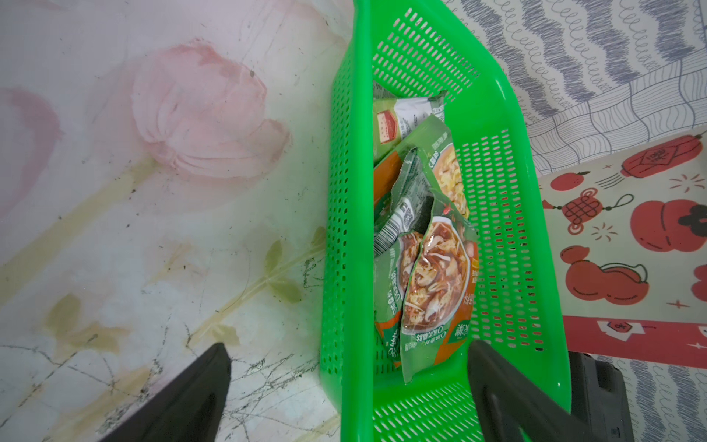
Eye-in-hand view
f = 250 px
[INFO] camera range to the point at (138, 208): 155 mm
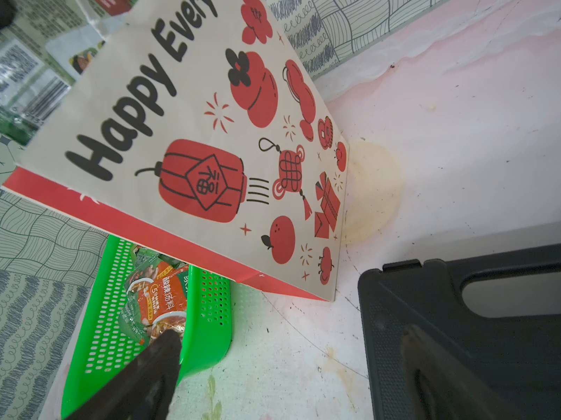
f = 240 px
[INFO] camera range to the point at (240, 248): 167 mm
